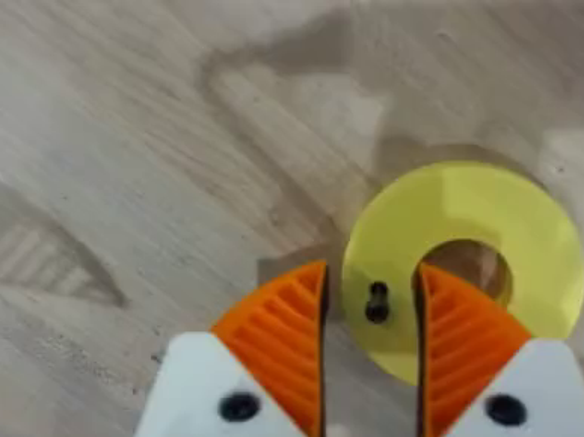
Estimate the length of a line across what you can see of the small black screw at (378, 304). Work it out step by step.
True size ≈ 1.5 cm
Edges: (378, 282), (378, 323)
Size in pixels = 323 − 282 = 41 px
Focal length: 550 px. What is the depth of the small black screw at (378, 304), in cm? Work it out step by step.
Distance = focal length × true size ÷ size in pixels = 550 × 1.5 ÷ 41 = 20.1 cm
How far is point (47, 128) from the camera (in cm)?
21.1
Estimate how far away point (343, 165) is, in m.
0.210
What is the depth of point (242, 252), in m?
0.222
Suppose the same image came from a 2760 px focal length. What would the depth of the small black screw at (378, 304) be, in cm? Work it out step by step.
Distance = focal length × true size ÷ size in pixels = 2760 × 1.5 ÷ 41 = 101.0 cm
